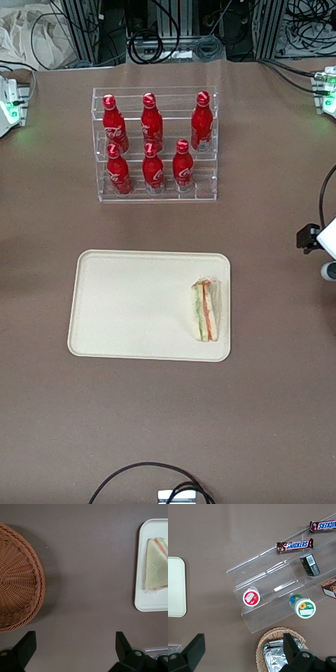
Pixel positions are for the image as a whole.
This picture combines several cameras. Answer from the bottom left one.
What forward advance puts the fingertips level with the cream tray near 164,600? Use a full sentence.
The approach-axis offset between the TCP and the cream tray near 164,600 is 25.9cm.
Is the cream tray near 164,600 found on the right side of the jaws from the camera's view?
Yes.
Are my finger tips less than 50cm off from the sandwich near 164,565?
Yes.
